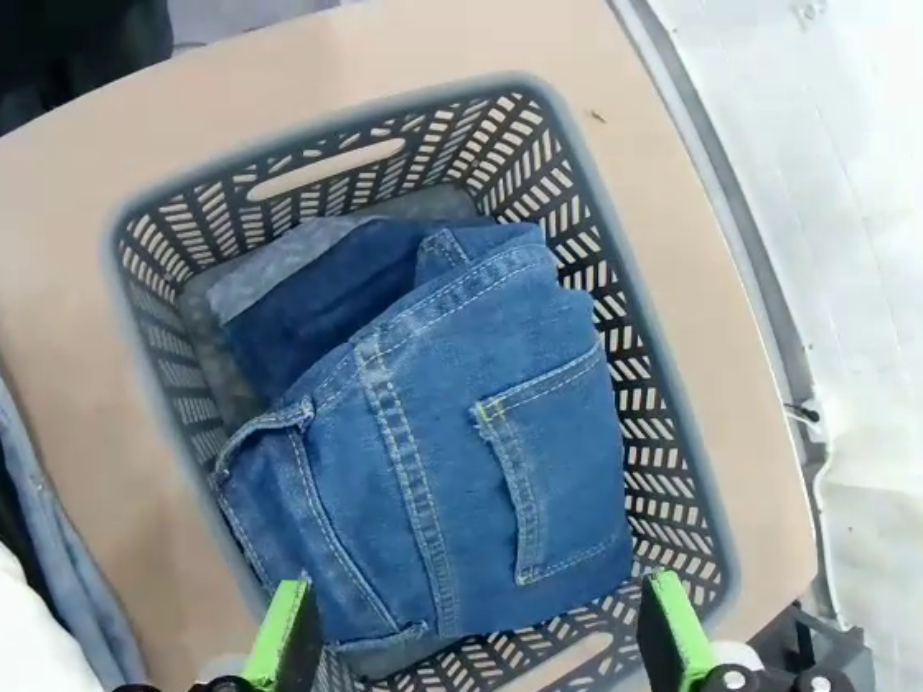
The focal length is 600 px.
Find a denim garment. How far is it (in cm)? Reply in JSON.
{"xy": [435, 473], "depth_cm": 23.8}
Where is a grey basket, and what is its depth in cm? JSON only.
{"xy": [496, 139], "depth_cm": 31.5}
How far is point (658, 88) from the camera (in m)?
1.512
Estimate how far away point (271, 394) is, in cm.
33.7
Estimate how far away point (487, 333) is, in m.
0.235
